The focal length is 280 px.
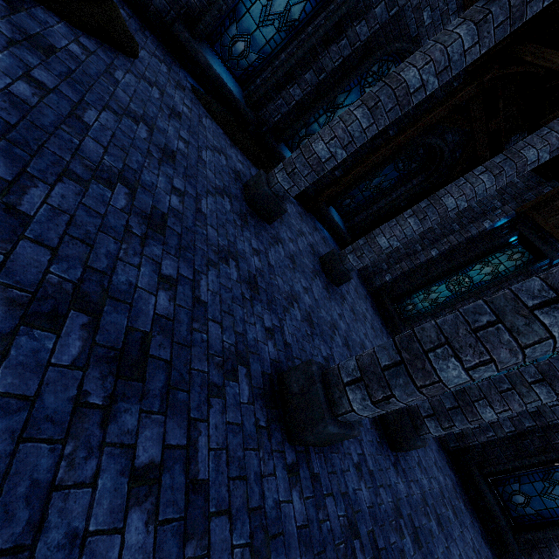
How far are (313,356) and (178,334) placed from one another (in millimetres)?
2433

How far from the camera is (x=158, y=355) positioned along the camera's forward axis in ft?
6.84

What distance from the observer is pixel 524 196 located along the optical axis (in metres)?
9.80

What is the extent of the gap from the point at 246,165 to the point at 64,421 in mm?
6305

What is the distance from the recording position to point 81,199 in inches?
88.6

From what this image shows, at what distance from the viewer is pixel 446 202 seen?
6.26m

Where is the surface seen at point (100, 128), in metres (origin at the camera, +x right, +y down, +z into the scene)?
(-1.86, -1.57, 2.91)

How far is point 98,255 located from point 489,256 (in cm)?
1203

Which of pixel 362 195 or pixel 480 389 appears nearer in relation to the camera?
pixel 480 389

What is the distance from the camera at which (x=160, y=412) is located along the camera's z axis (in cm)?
188

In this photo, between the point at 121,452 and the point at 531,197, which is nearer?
the point at 121,452

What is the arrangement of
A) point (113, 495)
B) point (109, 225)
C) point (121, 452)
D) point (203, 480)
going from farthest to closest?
point (109, 225) → point (203, 480) → point (121, 452) → point (113, 495)

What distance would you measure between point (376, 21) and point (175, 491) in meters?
9.20

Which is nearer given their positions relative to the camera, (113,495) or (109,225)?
(113,495)

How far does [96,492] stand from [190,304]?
1505 millimetres

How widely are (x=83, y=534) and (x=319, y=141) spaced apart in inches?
207

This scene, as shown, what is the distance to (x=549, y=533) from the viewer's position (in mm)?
6449

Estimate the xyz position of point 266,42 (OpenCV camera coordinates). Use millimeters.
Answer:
(-309, -5777, 6809)

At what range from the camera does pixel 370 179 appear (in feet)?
33.7

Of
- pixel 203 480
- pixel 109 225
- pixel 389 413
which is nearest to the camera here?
pixel 203 480

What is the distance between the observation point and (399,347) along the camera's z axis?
2576mm

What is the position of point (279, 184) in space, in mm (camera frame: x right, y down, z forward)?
(8, -1750, 5160)

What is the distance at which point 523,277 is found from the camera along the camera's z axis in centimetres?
902
